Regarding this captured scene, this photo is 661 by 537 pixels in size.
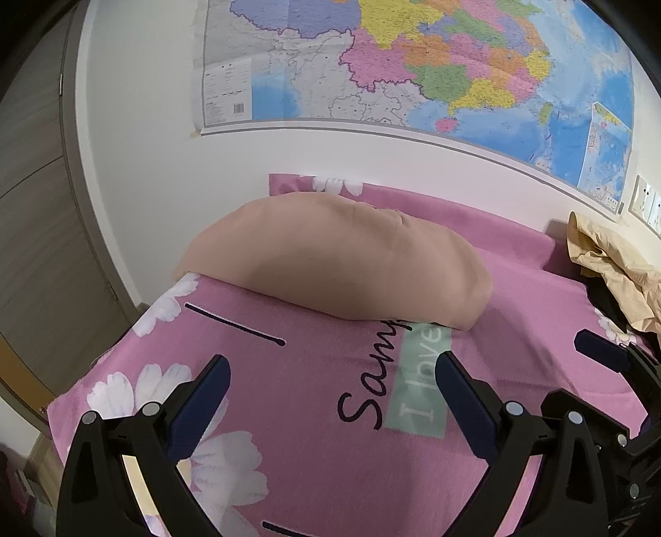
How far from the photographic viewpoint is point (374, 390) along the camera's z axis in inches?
7.17

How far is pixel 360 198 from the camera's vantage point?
1.392 feet

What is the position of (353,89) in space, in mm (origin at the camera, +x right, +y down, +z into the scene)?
(38, -322, 326)

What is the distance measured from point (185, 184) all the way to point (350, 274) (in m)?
0.567

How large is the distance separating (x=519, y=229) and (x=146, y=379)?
21.90 inches

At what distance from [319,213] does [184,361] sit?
228mm

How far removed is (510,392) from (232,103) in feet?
2.061

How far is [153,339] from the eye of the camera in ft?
0.636

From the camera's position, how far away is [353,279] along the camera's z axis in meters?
0.232

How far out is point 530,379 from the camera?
17.7 centimetres

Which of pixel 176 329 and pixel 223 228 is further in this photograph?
pixel 223 228

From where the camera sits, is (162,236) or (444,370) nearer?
(444,370)

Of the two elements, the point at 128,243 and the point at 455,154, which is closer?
the point at 455,154

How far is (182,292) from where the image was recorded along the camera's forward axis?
0.247 metres

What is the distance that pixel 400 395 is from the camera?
0.179 metres

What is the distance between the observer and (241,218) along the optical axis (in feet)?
1.072

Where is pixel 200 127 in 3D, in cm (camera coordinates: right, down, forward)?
(-29.6, -35.9, 44.0)

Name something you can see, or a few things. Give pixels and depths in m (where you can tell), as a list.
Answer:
- coloured wall map (413,70)
- pink flowered bedspread (314,397): 0.175 m
- folded tan garment (343,264): 0.239 m
- pink flowered bed (331,413): 0.166 m
